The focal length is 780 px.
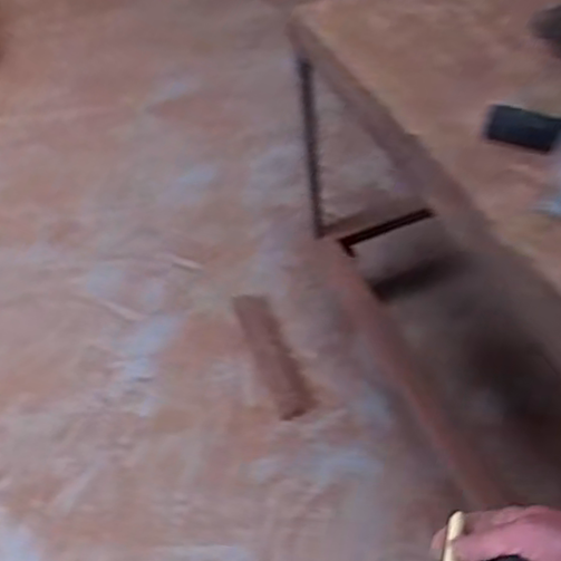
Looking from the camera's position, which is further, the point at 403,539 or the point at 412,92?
the point at 403,539

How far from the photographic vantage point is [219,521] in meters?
1.54

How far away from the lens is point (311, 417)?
166.3cm

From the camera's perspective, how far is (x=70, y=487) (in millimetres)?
1569

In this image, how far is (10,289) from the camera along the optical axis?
2014 mm

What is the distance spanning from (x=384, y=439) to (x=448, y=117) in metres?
0.73

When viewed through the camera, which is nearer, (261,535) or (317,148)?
(261,535)

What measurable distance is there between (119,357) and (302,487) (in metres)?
0.54

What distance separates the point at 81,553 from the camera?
1.49 m

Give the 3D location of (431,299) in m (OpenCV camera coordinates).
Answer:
(0.333, 0.042, 1.701)

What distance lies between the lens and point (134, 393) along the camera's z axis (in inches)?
68.65

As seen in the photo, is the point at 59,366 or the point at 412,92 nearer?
the point at 412,92

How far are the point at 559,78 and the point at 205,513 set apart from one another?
3.381ft

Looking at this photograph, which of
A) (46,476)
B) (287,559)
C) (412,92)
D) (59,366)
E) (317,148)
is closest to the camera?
(412,92)

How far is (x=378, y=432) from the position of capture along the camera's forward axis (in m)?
1.60

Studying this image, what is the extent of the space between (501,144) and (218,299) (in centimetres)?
98.0

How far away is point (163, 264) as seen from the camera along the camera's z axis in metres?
1.99

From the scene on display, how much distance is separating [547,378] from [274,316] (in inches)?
25.46

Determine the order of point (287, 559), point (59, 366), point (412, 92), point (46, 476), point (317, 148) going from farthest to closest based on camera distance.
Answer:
1. point (317, 148)
2. point (59, 366)
3. point (46, 476)
4. point (287, 559)
5. point (412, 92)

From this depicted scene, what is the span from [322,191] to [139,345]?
62.1 centimetres

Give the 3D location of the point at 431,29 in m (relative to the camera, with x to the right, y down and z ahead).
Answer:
(0.254, -0.422, 1.316)

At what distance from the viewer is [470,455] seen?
4.986ft

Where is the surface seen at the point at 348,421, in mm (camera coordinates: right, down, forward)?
(145, 300, 1637)
